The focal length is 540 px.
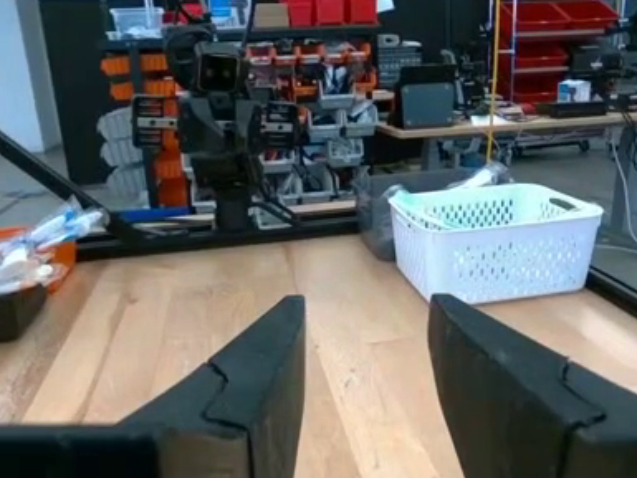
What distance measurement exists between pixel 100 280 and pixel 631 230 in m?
2.965

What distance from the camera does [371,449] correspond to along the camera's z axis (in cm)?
35.3

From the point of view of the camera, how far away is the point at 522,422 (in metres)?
0.068

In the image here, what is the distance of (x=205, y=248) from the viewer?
753 mm

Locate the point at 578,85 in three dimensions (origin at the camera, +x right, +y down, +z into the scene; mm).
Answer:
(1319, -783, 2680)

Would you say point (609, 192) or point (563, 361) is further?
point (609, 192)

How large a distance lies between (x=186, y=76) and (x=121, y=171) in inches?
92.47

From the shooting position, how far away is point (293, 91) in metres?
2.281

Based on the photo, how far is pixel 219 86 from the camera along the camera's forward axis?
0.601 metres

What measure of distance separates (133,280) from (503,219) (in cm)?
46.7

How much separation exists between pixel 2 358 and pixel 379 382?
0.347 meters

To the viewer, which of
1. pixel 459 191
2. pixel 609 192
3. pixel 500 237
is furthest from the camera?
pixel 609 192

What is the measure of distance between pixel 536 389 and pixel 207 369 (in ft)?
0.138

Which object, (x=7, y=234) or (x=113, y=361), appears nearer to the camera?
(x=113, y=361)

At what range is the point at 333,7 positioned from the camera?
7.333ft

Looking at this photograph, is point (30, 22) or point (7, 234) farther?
point (30, 22)

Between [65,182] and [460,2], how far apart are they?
4.817m

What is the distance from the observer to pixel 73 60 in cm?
451.5

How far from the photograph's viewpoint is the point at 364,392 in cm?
41.3

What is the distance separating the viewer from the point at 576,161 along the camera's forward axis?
484.2 cm

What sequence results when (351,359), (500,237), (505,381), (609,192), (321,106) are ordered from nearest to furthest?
(505,381)
(351,359)
(500,237)
(321,106)
(609,192)

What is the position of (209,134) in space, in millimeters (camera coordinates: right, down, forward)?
(-122, -116, 590)

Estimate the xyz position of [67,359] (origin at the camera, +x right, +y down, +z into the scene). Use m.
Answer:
(-0.228, 0.109, 0.481)
